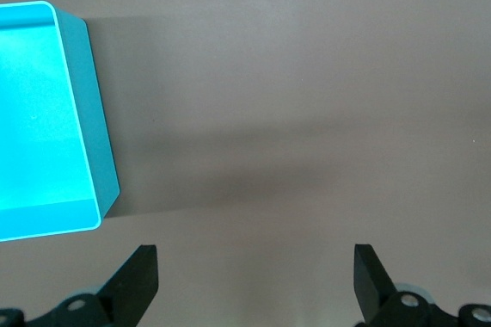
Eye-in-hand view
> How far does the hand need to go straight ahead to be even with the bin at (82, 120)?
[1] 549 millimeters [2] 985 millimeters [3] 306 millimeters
3
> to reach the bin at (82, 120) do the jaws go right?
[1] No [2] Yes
1
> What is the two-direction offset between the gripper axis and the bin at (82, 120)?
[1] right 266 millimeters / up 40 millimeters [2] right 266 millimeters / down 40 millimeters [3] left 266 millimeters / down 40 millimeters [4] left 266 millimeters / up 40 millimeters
4
